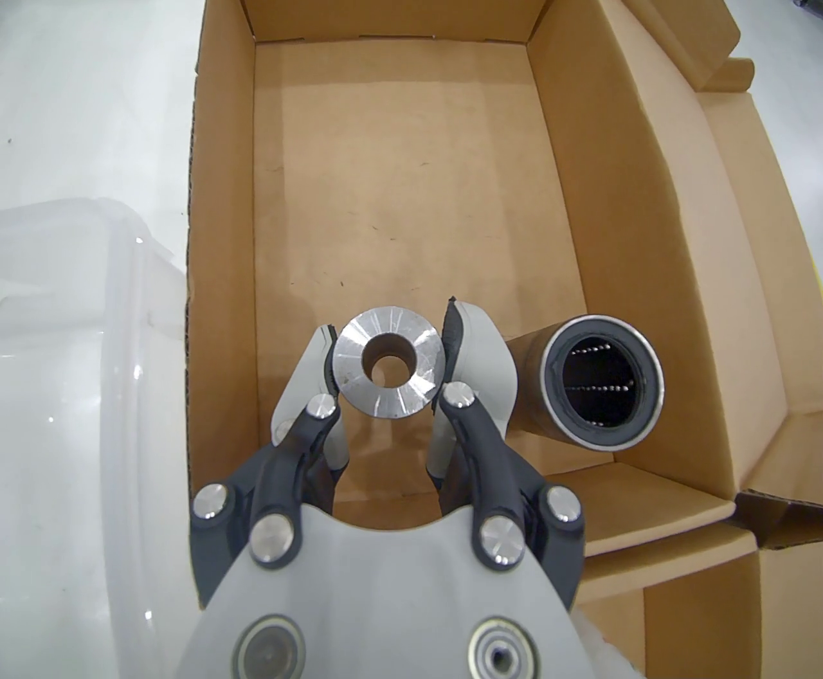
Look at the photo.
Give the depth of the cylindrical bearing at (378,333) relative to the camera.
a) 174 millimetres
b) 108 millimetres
b
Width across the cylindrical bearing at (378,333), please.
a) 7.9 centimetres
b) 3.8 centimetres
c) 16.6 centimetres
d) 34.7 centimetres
b
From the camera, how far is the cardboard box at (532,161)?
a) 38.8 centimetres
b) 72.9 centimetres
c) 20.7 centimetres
c
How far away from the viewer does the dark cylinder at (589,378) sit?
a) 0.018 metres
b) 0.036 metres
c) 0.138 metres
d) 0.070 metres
c
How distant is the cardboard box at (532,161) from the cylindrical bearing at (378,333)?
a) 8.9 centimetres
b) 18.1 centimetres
b
